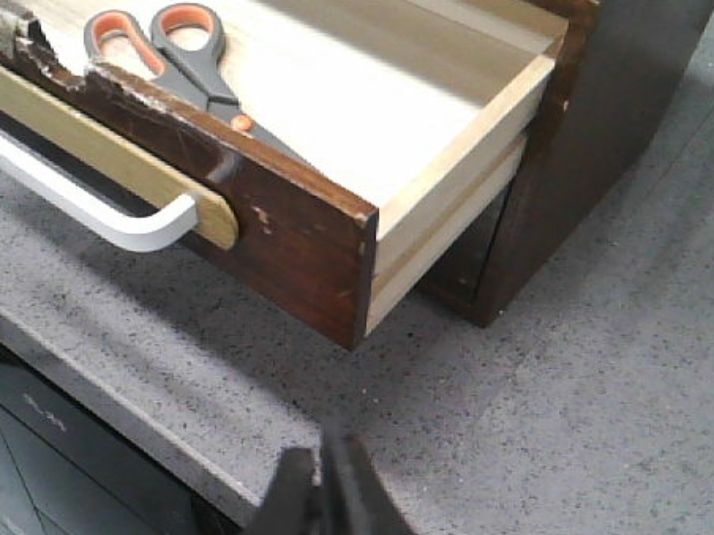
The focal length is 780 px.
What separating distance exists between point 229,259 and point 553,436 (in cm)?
20.9

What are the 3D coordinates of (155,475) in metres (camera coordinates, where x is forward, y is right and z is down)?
(0.494, -0.130, 0.135)

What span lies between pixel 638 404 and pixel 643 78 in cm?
18.4

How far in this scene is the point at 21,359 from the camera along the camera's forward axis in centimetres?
50.7

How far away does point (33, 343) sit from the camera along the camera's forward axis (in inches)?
17.46

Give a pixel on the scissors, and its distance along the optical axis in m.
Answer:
(182,63), 0.409 m

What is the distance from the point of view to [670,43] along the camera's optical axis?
1.541 feet

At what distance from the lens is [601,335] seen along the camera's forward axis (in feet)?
1.567

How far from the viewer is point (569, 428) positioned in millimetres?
429

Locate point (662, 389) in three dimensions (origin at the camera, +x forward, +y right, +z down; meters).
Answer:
(0.454, 0.173, 0.069)

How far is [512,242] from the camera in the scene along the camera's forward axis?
0.416 metres

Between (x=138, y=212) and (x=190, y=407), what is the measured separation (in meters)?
0.121

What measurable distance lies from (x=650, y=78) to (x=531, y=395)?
0.654ft

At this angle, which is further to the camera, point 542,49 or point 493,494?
point 493,494

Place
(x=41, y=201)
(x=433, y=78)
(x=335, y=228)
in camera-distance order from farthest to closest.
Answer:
(x=41, y=201), (x=433, y=78), (x=335, y=228)

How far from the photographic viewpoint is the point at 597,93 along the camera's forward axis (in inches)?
15.21

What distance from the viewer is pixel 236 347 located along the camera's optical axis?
0.447 m

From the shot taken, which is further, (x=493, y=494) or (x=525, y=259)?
(x=525, y=259)
